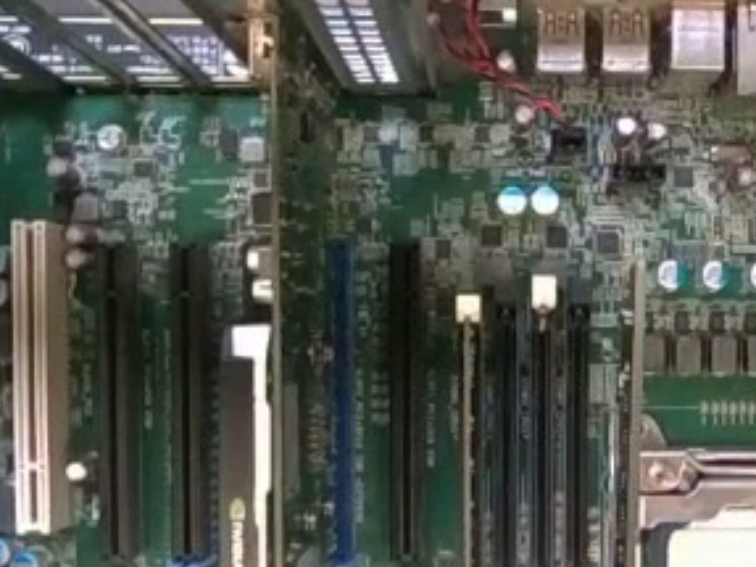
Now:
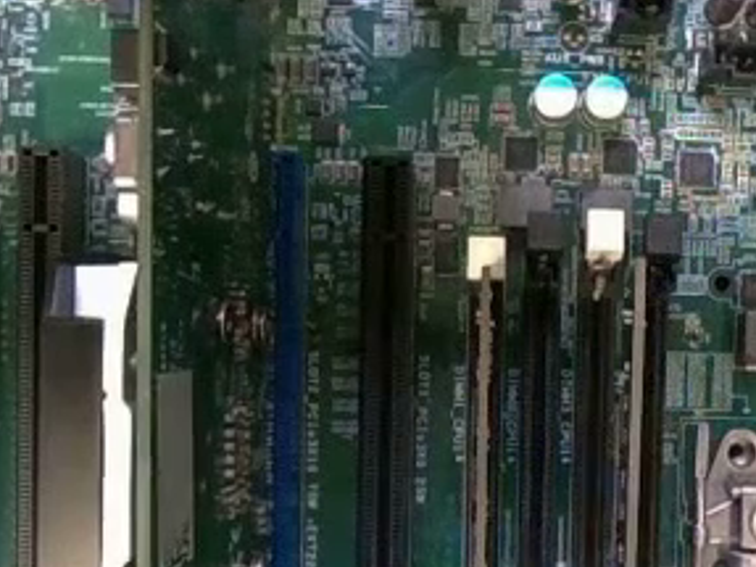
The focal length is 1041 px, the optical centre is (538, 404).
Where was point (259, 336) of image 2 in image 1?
[328, 360]
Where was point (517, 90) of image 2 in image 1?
[488, 195]
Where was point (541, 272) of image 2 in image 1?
[504, 316]
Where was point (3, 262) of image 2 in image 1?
[157, 314]
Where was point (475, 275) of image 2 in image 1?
[461, 319]
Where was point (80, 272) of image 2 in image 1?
[236, 330]
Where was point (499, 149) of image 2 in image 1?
[477, 233]
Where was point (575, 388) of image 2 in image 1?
[530, 390]
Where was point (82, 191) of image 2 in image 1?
[208, 268]
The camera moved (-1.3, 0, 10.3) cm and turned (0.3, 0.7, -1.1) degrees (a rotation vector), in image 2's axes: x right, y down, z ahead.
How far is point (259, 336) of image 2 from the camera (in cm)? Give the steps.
Same point in image 1: (328, 360)
Lens distortion: small
Corrected for the turn = (328, 360) rotated by (-0.3, -0.7, 1.1) degrees = (316, 361)
Disparity in x = 316 - 259 = 57 px
Pixels from centre = 316 - 538 = -222 px
Depth = (focal length * move right - pixels from centre * move ahead) / disparity = (1041 * (-1.3) - (-222) * 10.3) / 57 = (-1353.3 - (-2286.6)) / 57 = 933.3 / 57 = 16.4 cm
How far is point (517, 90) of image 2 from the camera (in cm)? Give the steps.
Same point in image 1: (488, 195)
Lens distortion: small
Corrected for the turn = (488, 195) rotated by (-0.3, -0.7, 1.1) degrees = (479, 199)
Disparity in y = 199 - 90 = 109 px
Pixels from centre = 199 - 404 = -205 px
Depth = (focal length * move down - pixels from centre * move ahead) / disparity = (1041 * 0 - (-205) * 10.3) / 109 = (0 - (-2111.5)) / 109 = 2111.5 / 109 = 19.4 cm
